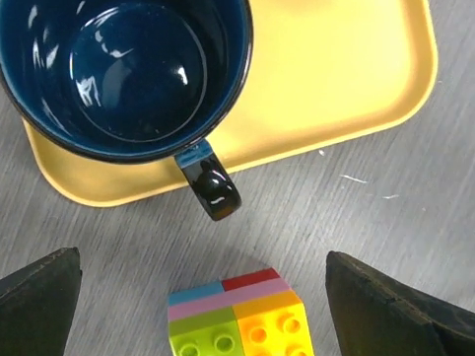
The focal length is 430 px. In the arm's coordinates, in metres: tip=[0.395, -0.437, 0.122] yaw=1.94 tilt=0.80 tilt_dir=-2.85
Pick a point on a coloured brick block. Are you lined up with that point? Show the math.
Coloured brick block: pixel (204, 335)
Where the gripper would land, going straight down: (190, 225)
Offset right in the image: about 0.003 m
Offset up in the image: about -0.044 m
Image right, in the arm's axes = (cos(yaw), sin(yaw)) = (cos(1.94), sin(1.94)) = (-0.361, 0.933)
Image up, in the arm's axes = (-sin(yaw), cos(yaw)) = (-0.933, -0.361)
Move = offset right * image right + offset up * image up = 0.003 * (-0.361, 0.933) + (-0.044) * (-0.933, -0.361) = (0.040, 0.019) m
Target = tip + move = (0.395, -0.437) + (0.040, 0.019) = (0.435, -0.418) m
Distance to move = sqrt(0.040^2 + 0.019^2) = 0.044 m
Lined up (within 0.02 m)? 0.044 >= 0.02, so no
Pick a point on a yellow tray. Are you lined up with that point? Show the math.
Yellow tray: pixel (343, 70)
Where the gripper would land, going straight down: (190, 225)
Offset right in the image: about 0.085 m
Offset up in the image: about 0.087 m
Image right, in the arm's axes = (cos(yaw), sin(yaw)) = (cos(1.94), sin(1.94)) = (-0.361, 0.933)
Image up, in the arm's axes = (-sin(yaw), cos(yaw)) = (-0.933, -0.361)
Move = offset right * image right + offset up * image up = 0.085 * (-0.361, 0.933) + 0.087 * (-0.933, -0.361) = (-0.112, 0.048) m
Target = tip + move = (0.395, -0.437) + (-0.112, 0.048) = (0.283, -0.389) m
Distance to move = sqrt((-0.112)^2 + 0.048^2) = 0.122 m
Lined up (within 0.02 m)? 0.122 >= 0.02, so no
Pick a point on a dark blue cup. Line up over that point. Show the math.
Dark blue cup: pixel (123, 39)
Where the gripper would land, going straight down: (190, 225)
Offset right in the image: about -0.034 m
Offset up in the image: about 0.096 m
Image right, in the arm's axes = (cos(yaw), sin(yaw)) = (cos(1.94), sin(1.94)) = (-0.361, 0.933)
Image up, in the arm's axes = (-sin(yaw), cos(yaw)) = (-0.933, -0.361)
Move = offset right * image right + offset up * image up = -0.034 * (-0.361, 0.933) + 0.096 * (-0.933, -0.361) = (-0.077, -0.066) m
Target = tip + move = (0.395, -0.437) + (-0.077, -0.066) = (0.318, -0.503) m
Distance to move = sqrt((-0.077)^2 + (-0.066)^2) = 0.101 m
Lined up before moving (within 0.02 m)? 0.101 >= 0.02, so no
